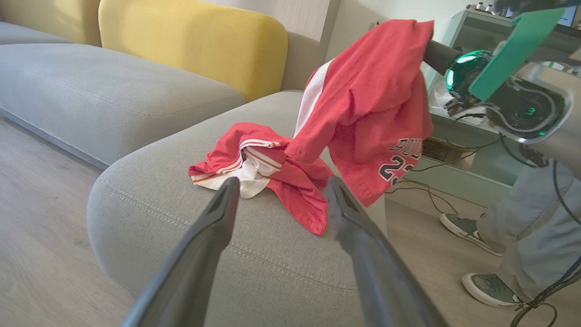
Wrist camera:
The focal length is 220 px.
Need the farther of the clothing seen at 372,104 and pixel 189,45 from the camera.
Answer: Pixel 189,45 is the more distant one.
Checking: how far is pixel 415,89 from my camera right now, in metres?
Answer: I'd say 0.216 metres.
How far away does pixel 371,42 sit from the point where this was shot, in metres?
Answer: 0.226 metres, roughly.
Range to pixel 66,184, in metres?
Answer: Approximately 0.760 metres.
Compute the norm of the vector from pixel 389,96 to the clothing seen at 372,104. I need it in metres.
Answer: My estimate is 0.017 metres.
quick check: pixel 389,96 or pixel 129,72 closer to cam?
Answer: I'd say pixel 389,96.
